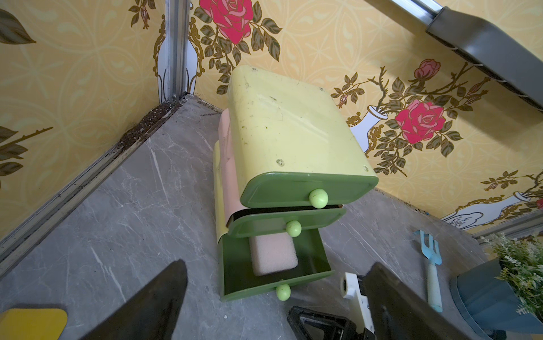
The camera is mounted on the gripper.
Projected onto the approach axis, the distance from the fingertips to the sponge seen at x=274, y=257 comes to 14.9 centimeters.
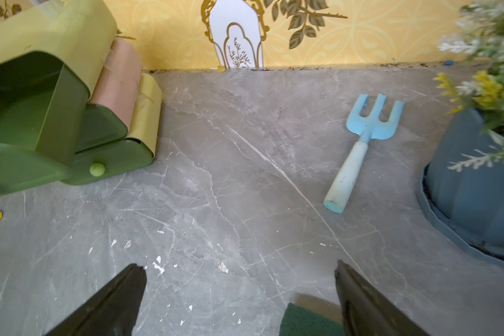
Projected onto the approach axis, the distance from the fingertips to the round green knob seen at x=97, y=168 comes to 26.1 centimeters.
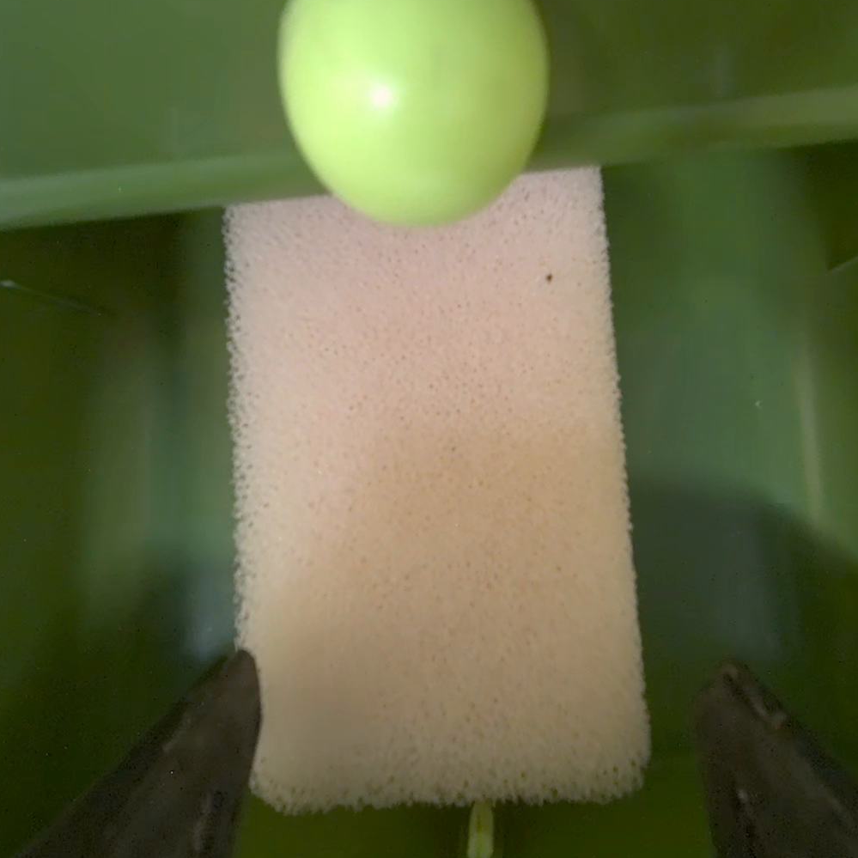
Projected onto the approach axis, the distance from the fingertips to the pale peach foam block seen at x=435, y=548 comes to 1.5 centimeters.
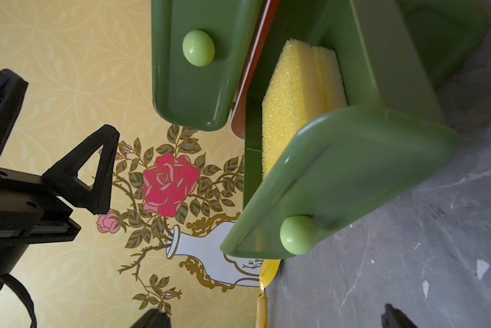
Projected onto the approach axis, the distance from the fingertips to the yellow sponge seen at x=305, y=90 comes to 12.8 centimeters.
